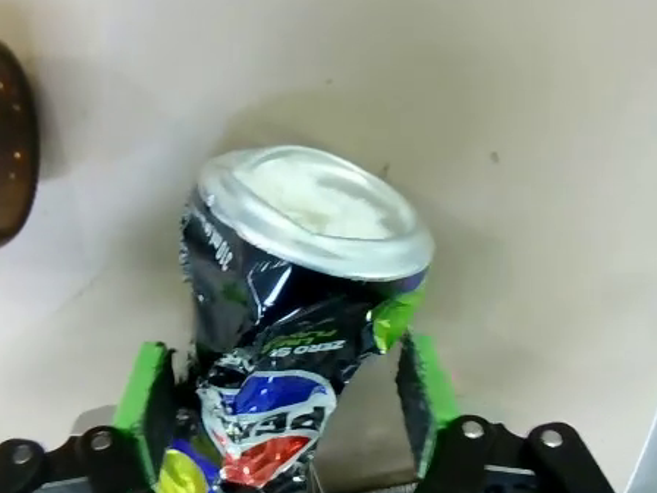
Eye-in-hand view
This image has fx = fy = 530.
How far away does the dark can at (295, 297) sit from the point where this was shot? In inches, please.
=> About 4.3 inches from the camera.
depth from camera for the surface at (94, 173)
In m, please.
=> 0.141 meters, roughly.
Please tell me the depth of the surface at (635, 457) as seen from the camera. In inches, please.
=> The depth is 10.2 inches.
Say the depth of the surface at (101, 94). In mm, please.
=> About 129 millimeters from the camera.
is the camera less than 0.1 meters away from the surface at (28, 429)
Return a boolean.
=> false
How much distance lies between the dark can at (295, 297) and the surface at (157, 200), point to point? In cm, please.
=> It's about 6.1 centimeters.
